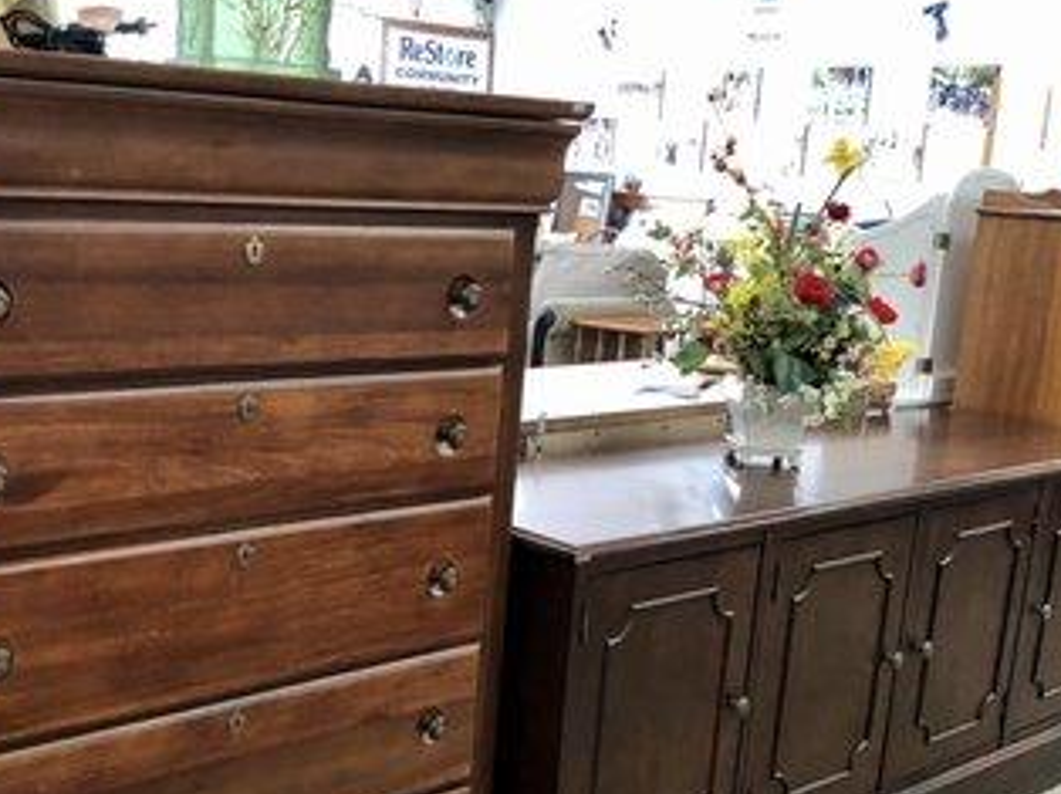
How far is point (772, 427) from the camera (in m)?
2.60
